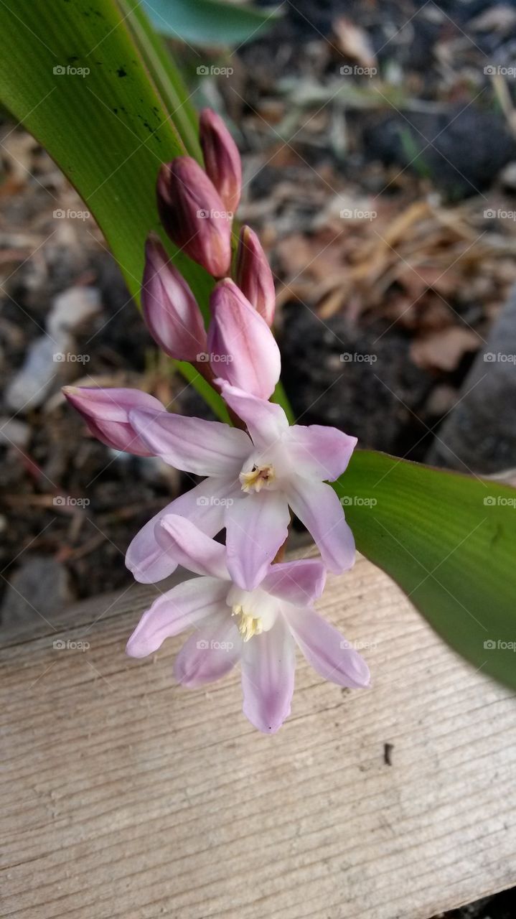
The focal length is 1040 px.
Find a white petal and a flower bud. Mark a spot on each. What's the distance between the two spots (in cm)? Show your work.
White petal: at (268, 678), depth: about 15.1 cm
Flower bud: at (171, 306), depth: about 15.7 cm
Gap across the image: about 5.7 cm
Depth gap = 15.7 - 15.1 = 0.6 cm
Distance = sqrt(gap across the image^2 + depth gap^2) = sqrt(5.7^2 + 0.6^2) = 5.7 cm
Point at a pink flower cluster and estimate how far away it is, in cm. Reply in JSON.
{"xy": [230, 463], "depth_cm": 15.5}
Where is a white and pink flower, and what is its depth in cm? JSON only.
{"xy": [244, 626], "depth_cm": 15.1}
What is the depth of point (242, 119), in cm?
37.2
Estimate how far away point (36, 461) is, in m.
0.286
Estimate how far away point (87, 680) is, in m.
0.176
